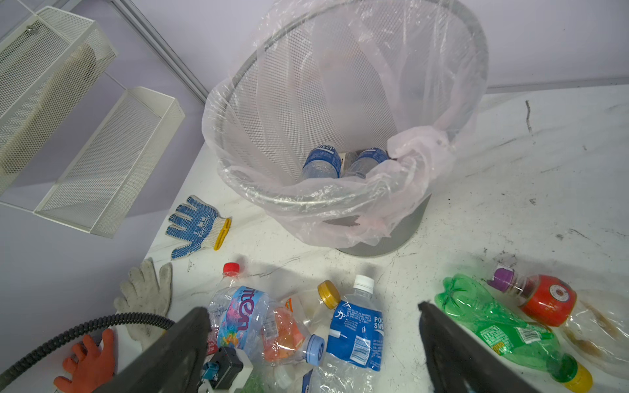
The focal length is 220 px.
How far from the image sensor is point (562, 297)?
25.1cm

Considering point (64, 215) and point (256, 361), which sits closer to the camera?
point (256, 361)

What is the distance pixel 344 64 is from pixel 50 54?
583 mm

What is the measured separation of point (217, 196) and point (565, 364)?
67.1 centimetres

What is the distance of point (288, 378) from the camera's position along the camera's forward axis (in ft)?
1.069

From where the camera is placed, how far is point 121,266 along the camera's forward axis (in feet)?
1.960

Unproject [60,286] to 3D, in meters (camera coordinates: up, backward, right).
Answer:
(-0.204, -0.500, -0.567)

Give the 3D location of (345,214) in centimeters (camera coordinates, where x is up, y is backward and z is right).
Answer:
(-1.5, -14.7, 2.3)

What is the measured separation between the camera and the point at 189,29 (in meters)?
0.570

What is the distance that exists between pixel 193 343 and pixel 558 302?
0.372 metres

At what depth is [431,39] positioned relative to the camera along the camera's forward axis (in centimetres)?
22.2

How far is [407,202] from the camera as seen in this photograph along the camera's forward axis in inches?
5.73

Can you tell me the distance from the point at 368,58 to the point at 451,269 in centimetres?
32.2

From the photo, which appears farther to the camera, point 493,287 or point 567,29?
point 567,29

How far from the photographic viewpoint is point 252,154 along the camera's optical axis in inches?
11.03

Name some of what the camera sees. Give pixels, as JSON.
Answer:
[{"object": "clear liner", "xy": [411, 149]}]

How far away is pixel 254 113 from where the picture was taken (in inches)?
11.91

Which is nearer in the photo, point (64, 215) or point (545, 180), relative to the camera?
point (545, 180)
